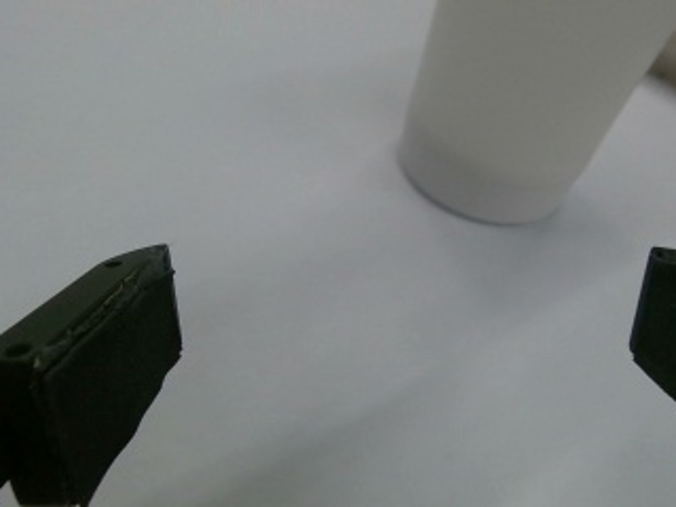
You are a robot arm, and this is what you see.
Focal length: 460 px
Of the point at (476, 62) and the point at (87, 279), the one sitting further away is the point at (476, 62).
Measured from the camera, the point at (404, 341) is 16.1 centimetres away.
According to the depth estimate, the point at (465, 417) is 14.6 centimetres from the camera.
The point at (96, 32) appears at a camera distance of 27.0 centimetres.
